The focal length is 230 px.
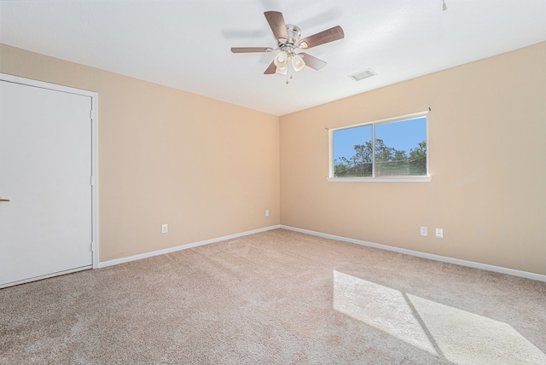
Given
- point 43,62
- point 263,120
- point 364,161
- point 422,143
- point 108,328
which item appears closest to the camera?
point 108,328

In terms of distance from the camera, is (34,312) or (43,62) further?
(43,62)

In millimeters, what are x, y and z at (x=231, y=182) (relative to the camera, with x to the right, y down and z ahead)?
(-770, -8, 4211)

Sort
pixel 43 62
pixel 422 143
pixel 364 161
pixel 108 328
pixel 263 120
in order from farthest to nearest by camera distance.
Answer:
pixel 263 120 > pixel 364 161 > pixel 422 143 > pixel 43 62 > pixel 108 328

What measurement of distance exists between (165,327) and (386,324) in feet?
5.43

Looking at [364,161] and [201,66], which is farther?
[364,161]

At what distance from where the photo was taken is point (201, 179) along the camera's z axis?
3797 millimetres

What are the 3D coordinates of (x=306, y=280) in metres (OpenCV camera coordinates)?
(0.36, 1.07, 2.45)

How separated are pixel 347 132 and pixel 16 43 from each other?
4332 mm

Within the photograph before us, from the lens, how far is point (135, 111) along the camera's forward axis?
3.11 metres

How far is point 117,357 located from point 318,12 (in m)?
2.91

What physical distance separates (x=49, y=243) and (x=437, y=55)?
4859 mm

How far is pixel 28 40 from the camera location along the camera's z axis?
7.45 feet

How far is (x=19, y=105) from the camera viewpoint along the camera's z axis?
7.80 feet

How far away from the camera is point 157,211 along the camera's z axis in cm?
332

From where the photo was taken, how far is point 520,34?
221 centimetres

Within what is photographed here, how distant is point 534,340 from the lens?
1524 mm

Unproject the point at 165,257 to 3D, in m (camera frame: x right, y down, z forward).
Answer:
(-1.53, 1.06, 3.21)

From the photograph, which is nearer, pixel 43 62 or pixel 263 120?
pixel 43 62

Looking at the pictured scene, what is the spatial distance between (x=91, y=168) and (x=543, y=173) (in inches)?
199

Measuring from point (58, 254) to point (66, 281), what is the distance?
378 millimetres

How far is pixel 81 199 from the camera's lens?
273 centimetres

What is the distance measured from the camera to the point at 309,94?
12.2 ft
